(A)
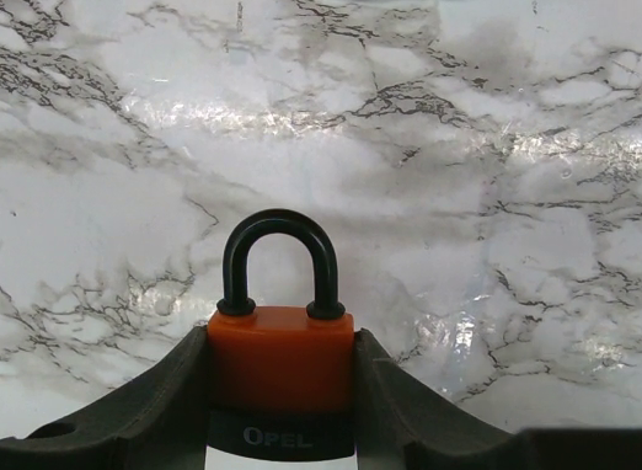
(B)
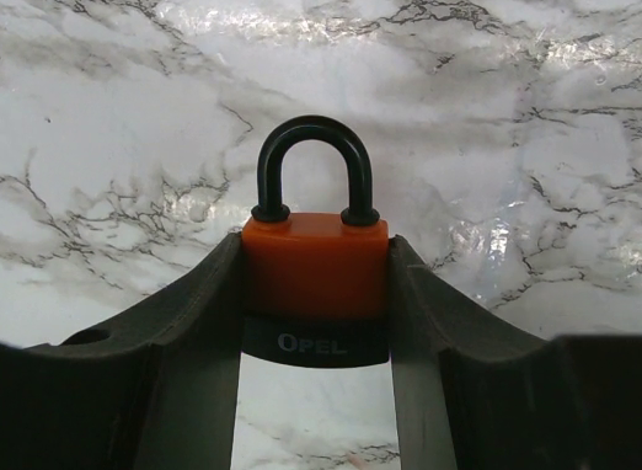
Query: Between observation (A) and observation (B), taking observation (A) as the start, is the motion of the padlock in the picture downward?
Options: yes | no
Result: no
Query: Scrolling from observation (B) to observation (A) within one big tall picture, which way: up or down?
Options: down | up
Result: up
